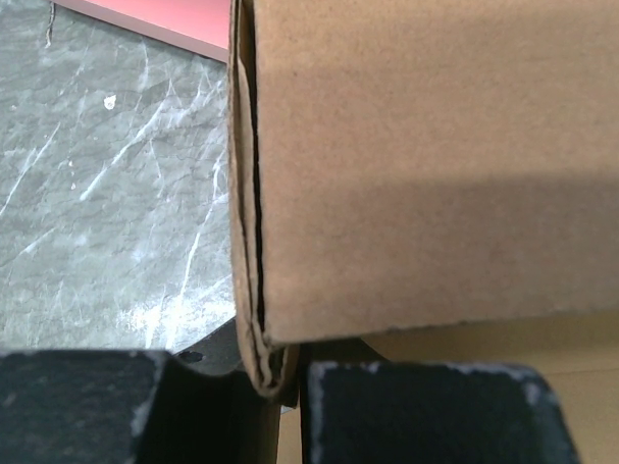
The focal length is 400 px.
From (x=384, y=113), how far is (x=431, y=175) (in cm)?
1.4

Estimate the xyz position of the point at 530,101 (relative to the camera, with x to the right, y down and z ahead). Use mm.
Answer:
(40, -23, 71)

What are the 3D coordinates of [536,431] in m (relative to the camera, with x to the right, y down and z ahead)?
(0.017, 0.015, 0.030)

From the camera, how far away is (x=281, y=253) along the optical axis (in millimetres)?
67

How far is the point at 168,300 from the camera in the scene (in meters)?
0.228

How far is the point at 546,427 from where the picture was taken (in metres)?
0.030

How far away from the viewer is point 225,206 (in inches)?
9.57

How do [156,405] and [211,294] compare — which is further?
[211,294]

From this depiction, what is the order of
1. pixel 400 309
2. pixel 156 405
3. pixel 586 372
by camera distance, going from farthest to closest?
pixel 586 372, pixel 400 309, pixel 156 405

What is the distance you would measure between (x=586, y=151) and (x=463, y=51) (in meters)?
0.028

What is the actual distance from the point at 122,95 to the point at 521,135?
0.865ft

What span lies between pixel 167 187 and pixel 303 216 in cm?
20.1

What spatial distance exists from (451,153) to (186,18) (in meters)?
0.236

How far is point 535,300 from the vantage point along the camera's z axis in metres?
0.063

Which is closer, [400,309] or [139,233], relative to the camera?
[400,309]

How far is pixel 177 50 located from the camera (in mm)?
273

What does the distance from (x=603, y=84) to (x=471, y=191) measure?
0.107ft

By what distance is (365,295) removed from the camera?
0.213ft

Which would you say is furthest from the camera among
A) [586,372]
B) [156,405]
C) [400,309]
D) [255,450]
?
[586,372]

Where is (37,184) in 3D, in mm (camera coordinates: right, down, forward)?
(-171, -30, 249)

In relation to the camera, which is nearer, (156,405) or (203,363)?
(156,405)

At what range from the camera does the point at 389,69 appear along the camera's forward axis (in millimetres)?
73

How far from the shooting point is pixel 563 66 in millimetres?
73
